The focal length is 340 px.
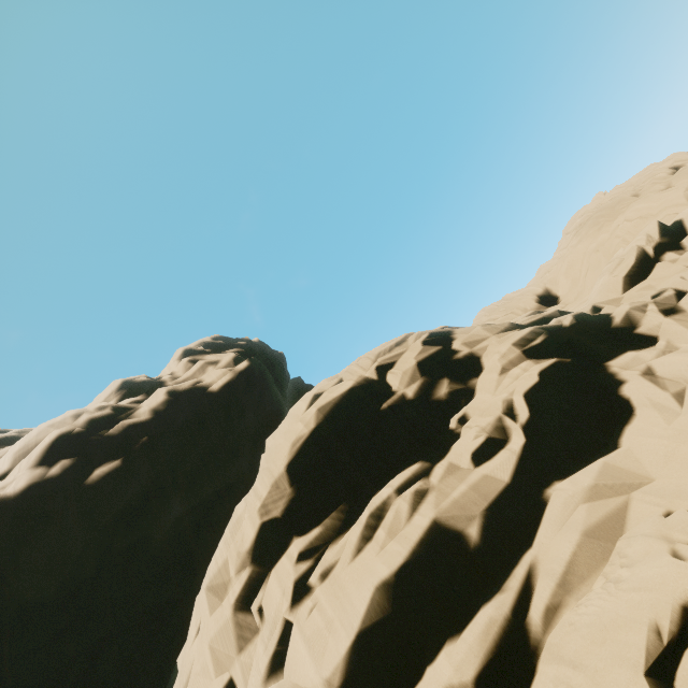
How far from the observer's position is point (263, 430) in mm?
30844

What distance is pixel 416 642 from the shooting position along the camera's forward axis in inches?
302

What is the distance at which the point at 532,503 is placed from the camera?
9.66 metres

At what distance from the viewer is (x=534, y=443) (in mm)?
10688

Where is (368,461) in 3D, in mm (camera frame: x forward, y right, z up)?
(12297, 865, -4208)

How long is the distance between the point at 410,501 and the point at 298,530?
12.1 feet

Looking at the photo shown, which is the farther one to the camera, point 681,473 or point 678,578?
point 681,473

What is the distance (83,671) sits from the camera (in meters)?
17.1

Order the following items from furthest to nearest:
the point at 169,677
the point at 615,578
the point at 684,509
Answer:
1. the point at 169,677
2. the point at 684,509
3. the point at 615,578

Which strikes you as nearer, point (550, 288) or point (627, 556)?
point (627, 556)

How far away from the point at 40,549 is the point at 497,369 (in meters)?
26.4

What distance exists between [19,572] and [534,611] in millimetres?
25738

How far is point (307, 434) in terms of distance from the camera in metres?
12.8

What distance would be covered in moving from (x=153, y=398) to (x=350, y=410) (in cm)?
2289

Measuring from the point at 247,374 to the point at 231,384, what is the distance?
199 centimetres

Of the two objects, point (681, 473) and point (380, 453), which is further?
point (380, 453)

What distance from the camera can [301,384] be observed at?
5941 cm

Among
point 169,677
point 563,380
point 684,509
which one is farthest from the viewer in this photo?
point 169,677

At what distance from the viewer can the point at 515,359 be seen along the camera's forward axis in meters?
13.3

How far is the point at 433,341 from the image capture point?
16375mm

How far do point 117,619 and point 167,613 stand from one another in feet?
8.35

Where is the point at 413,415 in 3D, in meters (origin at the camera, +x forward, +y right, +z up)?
(13.82, 2.79, -2.87)

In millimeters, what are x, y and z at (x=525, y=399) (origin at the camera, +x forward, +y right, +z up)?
(11508, 6060, -1852)
